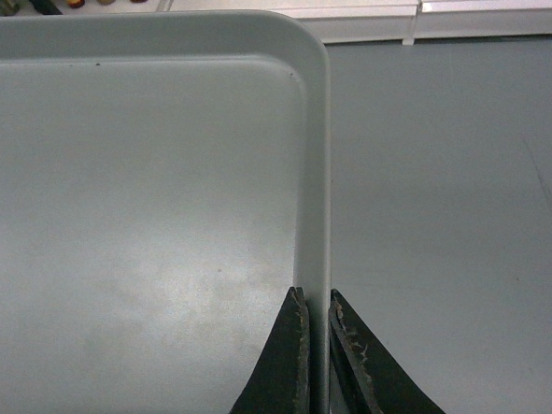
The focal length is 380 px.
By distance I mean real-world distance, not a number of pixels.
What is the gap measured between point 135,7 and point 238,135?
1.535m

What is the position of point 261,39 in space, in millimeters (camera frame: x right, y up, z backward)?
(-5, 64, -144)

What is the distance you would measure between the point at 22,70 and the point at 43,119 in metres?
0.031

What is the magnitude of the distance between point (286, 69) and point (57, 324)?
0.117 m

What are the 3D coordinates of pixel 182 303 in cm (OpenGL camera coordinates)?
(-2.7, -2.8, -10.6)

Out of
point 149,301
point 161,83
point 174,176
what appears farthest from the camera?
point 161,83

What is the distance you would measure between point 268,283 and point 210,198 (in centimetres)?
3.5

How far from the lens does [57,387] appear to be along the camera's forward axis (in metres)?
0.097

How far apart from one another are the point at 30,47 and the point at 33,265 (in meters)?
0.096

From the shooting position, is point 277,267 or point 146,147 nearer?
point 277,267

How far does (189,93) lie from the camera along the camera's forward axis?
5.73 inches

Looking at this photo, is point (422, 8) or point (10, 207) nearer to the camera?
point (10, 207)

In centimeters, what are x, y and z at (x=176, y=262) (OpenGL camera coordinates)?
(-3.0, -1.7, -11.3)

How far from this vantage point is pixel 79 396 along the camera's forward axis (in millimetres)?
96

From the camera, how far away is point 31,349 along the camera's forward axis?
0.102m

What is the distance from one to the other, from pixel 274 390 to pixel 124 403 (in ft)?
0.170

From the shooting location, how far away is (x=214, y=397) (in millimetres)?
94

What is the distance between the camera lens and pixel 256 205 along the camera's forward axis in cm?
12.0

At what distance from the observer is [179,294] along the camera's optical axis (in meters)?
0.108

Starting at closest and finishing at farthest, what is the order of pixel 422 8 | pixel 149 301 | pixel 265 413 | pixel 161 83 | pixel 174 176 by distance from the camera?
pixel 265 413 → pixel 149 301 → pixel 174 176 → pixel 161 83 → pixel 422 8

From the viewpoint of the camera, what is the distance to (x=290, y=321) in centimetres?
8.2

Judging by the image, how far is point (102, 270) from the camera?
0.369 ft

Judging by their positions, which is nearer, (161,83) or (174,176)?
(174,176)
